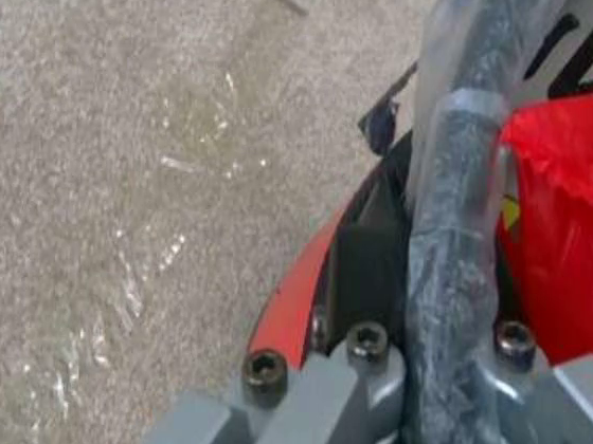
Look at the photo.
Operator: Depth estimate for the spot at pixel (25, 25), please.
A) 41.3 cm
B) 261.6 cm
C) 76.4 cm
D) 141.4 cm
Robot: A) 41.3 cm
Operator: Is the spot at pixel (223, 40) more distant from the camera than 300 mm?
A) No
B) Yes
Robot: B) Yes
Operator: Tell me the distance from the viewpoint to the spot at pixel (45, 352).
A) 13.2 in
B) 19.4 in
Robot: A) 13.2 in
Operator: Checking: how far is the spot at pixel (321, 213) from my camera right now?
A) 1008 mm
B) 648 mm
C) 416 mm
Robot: C) 416 mm
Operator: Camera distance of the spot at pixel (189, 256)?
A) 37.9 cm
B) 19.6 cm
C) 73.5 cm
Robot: A) 37.9 cm
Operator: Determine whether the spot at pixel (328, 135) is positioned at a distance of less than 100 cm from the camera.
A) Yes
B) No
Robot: A) Yes
